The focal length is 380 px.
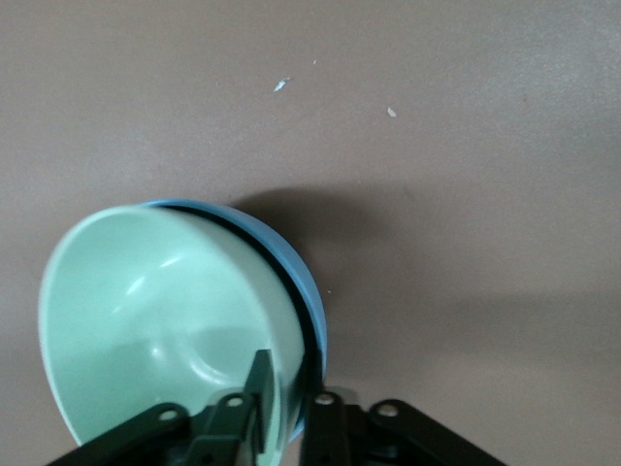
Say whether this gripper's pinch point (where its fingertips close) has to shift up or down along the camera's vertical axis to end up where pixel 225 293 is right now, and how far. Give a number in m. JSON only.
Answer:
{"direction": "up", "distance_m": 0.029}

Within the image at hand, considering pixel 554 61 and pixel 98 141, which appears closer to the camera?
pixel 554 61

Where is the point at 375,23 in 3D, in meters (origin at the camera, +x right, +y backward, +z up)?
(0.028, -0.167, 0.095)

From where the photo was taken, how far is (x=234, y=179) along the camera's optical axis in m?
0.205

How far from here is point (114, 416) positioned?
18.2cm

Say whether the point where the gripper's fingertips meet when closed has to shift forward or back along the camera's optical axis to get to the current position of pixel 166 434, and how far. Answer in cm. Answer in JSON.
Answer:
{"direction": "back", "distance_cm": 6.1}

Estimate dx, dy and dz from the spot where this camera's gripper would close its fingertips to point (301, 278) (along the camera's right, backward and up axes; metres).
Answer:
(0.006, 0.009, 0.042)

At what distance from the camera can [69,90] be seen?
22.6 centimetres

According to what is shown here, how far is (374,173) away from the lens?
0.182 metres

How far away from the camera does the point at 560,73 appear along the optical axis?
0.151m

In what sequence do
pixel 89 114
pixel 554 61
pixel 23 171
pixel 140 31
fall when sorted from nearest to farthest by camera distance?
pixel 554 61, pixel 140 31, pixel 89 114, pixel 23 171

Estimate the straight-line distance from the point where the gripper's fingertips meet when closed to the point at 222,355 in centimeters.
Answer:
5.5

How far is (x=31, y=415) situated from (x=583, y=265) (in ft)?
1.313

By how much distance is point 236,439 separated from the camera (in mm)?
92

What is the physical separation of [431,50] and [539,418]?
182 millimetres

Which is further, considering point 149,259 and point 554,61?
point 149,259

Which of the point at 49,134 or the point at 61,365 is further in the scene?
the point at 49,134

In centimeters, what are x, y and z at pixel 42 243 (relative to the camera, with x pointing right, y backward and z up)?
(-19.0, -26.1, -0.6)

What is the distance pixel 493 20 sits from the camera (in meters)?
0.154

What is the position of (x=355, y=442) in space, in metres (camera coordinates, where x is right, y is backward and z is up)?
(0.012, -0.106, -0.059)

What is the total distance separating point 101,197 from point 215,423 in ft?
0.609

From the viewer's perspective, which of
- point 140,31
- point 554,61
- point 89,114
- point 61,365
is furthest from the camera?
point 89,114

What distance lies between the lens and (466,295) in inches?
7.12

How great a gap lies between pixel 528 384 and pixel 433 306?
59 mm

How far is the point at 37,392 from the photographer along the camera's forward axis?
29.7cm
